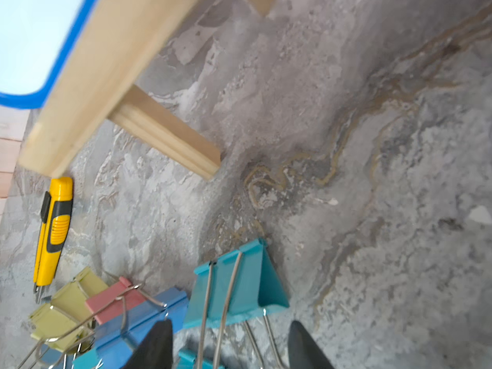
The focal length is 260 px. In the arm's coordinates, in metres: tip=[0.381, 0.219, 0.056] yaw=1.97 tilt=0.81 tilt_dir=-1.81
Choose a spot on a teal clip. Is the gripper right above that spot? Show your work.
Teal clip: pixel (240, 282)
Spot straight below the gripper: (280, 299)
Error right in the picture ≈ -0.020 m
Error up in the picture ≈ 0.004 m
Picture right, in the arm's axes = (cos(yaw), sin(yaw)) = (cos(1.97), sin(1.97)) = (-0.389, 0.921)
Picture up, in the arm's axes = (-sin(yaw), cos(yaw)) = (-0.921, -0.389)
Move = error right * picture right + error up * picture up = -0.020 * (-0.389, 0.921) + 0.004 * (-0.921, -0.389) = (0.004, -0.020) m
New position = tip + move = (0.381, 0.219) + (0.004, -0.020) = (0.385, 0.199) m
Length of the move = sqrt(0.004^2 + (-0.020)^2) = 0.02040 m
Lined up (within 0.02 m)? 0.02040 >= 0.02, so no
